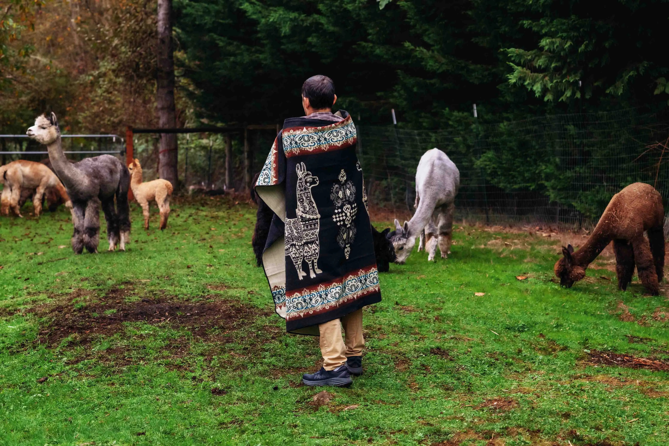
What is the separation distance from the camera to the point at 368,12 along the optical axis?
15.2 meters

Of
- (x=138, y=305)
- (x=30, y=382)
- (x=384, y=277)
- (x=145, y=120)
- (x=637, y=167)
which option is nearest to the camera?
(x=30, y=382)

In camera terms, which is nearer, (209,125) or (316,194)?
(316,194)

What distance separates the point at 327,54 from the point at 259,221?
12.7 metres

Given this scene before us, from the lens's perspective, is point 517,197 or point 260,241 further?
point 517,197

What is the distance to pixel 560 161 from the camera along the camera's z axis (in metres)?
12.5

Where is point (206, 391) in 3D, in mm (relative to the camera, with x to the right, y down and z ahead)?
(-903, 1190, 4723)

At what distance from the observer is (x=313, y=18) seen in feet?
52.7

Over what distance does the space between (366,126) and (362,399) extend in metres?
13.5

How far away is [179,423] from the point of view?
4164 millimetres

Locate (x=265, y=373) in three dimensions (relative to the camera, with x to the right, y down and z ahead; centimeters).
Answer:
(-53, 115, 514)

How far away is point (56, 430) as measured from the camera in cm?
408

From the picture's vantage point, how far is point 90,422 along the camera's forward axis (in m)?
4.18

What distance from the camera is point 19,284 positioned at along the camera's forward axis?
8328 millimetres

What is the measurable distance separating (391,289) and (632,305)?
8.86ft

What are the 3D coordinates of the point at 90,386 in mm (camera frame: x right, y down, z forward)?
(-1761, 1181, 4836)

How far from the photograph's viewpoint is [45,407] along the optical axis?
4441mm

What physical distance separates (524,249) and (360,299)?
22.3 feet

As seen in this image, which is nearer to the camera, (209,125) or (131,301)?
(131,301)

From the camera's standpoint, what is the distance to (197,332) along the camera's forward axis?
624 centimetres

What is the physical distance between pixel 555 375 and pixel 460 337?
125 cm

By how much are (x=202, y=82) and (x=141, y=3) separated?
126 inches

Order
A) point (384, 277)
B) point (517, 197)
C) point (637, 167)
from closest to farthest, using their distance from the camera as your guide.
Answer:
point (384, 277), point (637, 167), point (517, 197)
